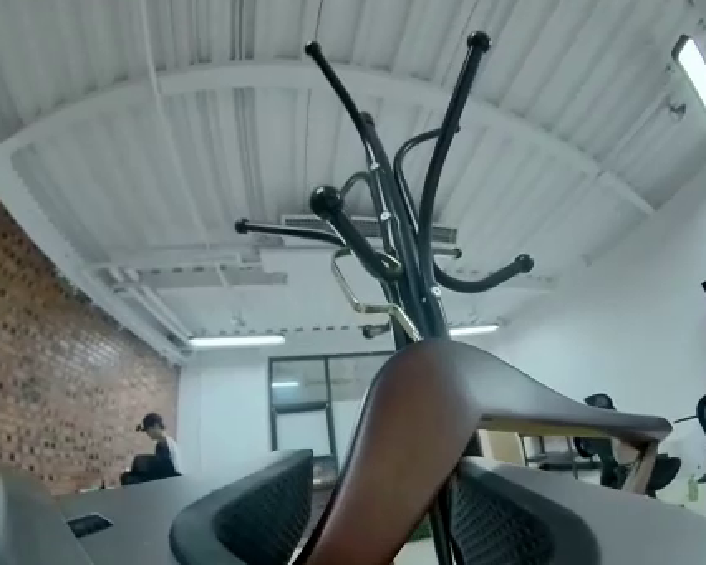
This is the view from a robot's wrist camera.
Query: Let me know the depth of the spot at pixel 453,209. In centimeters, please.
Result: Looks like 310 cm.
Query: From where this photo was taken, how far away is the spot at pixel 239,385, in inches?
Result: It's 202 in away.
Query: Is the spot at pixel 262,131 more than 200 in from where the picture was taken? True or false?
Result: False.
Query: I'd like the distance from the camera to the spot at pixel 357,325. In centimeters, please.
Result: 579 cm.
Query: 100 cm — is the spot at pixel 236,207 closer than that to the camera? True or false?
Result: False.
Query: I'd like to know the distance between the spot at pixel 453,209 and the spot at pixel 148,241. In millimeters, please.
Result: Looks like 3917 mm.
